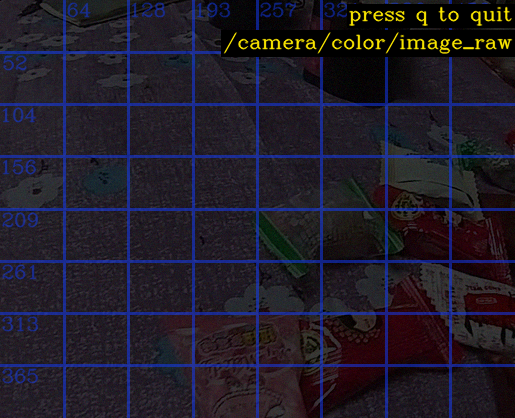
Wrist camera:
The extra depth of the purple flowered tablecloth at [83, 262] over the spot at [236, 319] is 2 centimeters.
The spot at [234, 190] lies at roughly 19 centimeters from the camera.
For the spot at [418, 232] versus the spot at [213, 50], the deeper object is the spot at [213, 50].
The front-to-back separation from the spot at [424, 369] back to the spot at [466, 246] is 3 centimeters.
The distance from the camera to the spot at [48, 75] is 26 centimeters.
